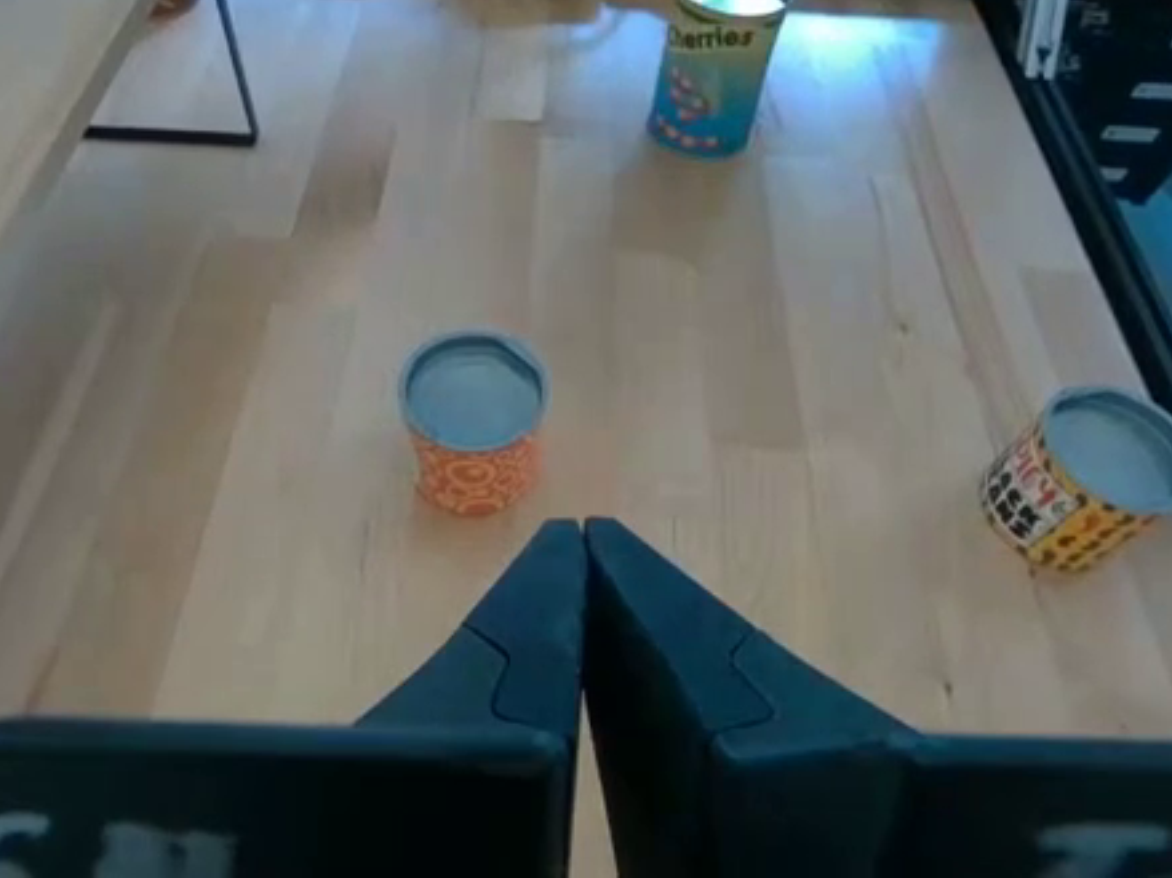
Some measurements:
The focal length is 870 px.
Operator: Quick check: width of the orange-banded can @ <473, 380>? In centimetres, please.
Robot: 5.6 cm
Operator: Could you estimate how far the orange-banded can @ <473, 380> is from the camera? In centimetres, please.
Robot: 38.8 cm
